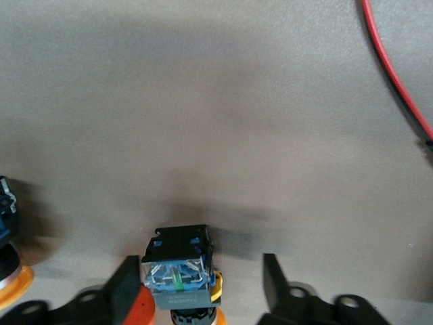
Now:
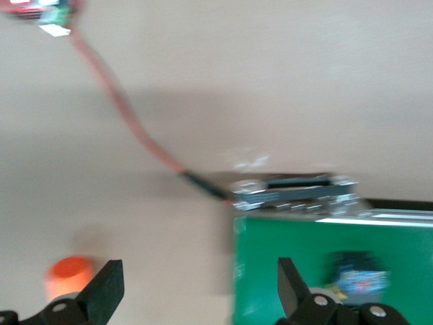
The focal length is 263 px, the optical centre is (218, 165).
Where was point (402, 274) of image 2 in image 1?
out of view
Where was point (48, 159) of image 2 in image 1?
[96, 70]
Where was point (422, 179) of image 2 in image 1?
out of view
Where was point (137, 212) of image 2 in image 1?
[282, 216]
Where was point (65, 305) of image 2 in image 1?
on the gripper
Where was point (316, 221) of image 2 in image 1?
out of view
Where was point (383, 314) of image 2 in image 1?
on the gripper
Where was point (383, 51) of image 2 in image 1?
out of view
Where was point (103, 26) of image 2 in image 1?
out of view
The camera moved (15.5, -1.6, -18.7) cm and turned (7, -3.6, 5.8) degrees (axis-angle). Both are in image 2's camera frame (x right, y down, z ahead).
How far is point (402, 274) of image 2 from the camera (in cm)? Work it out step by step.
Same point in image 1: out of view, so can't triangulate
Estimated depth ≈ 25.7 cm
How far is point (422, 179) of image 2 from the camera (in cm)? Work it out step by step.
Same point in image 1: out of view, so can't triangulate
Estimated depth ≈ 29.4 cm
